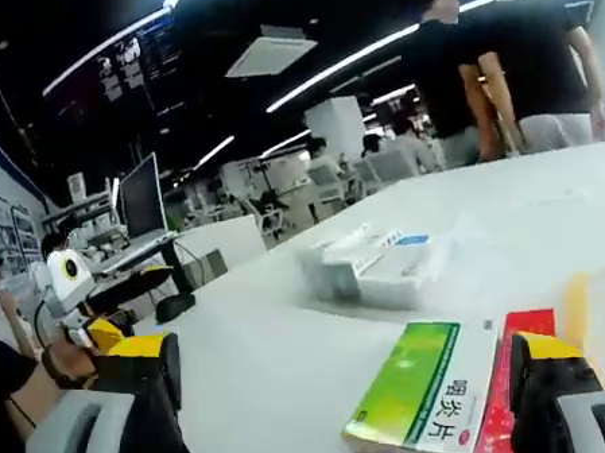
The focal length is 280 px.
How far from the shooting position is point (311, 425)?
0.18 metres

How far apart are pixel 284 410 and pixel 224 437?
0.06 meters

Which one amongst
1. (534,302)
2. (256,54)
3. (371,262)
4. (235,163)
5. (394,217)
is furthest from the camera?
(235,163)

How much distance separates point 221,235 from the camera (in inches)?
84.51

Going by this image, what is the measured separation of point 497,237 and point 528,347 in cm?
33.5

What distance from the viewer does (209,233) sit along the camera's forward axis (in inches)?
84.76

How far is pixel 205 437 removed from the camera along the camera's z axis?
0.19 meters

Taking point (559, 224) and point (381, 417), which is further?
point (559, 224)

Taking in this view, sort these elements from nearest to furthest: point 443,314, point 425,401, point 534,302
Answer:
1. point 425,401
2. point 534,302
3. point 443,314

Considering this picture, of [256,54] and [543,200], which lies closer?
[543,200]

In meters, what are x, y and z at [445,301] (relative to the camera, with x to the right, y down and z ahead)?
(0.149, 0.082, 0.268)

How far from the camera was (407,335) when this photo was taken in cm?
20.4

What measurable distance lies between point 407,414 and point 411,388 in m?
0.02

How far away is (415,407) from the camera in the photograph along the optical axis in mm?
133

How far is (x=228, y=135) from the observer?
17.067 feet

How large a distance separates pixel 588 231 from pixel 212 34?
3.39 m

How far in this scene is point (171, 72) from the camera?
74.0 centimetres

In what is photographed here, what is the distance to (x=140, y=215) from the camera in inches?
33.81

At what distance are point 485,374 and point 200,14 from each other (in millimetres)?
3136

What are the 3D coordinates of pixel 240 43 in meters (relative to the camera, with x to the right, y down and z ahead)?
(-0.826, -2.163, 2.876)

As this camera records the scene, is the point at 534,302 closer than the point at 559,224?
Yes

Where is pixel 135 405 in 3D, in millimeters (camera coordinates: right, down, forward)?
(-48, 49, 58)

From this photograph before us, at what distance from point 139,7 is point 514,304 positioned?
2845 millimetres
